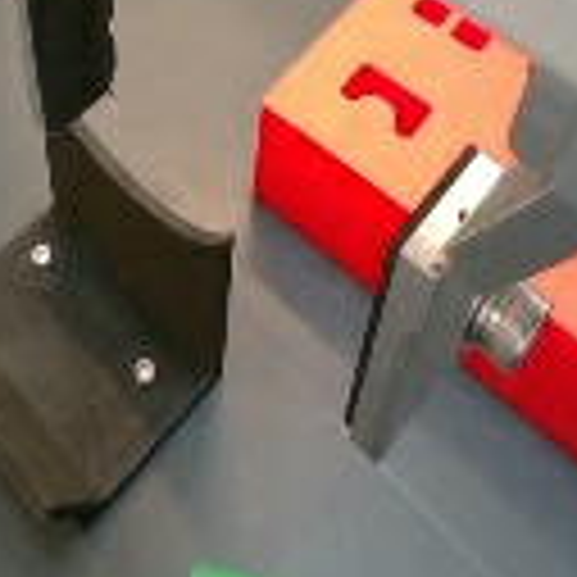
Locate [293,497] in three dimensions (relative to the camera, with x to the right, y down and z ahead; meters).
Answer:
(0.002, 0.070, 0.315)

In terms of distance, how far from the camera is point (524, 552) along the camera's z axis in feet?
1.047

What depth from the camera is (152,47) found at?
45.5cm

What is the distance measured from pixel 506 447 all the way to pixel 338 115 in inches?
5.67

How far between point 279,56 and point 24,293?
0.685 ft

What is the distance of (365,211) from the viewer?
35.6 cm

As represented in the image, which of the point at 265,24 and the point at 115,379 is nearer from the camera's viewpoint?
the point at 115,379

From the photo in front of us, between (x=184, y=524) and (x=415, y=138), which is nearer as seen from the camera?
(x=184, y=524)

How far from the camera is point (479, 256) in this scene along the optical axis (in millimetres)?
110

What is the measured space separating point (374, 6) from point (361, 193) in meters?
0.104

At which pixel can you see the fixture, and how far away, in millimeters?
(70, 356), 325 millimeters

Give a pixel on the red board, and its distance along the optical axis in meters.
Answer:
[406,129], 0.392 meters

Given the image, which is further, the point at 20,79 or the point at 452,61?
the point at 20,79

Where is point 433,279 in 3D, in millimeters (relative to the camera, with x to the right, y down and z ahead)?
(22, -1, 113)

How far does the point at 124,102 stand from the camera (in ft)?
1.403

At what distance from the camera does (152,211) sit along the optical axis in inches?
12.12

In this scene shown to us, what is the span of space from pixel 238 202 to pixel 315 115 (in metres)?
0.061

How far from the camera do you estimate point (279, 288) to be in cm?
37.2

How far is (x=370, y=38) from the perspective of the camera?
40.1 centimetres
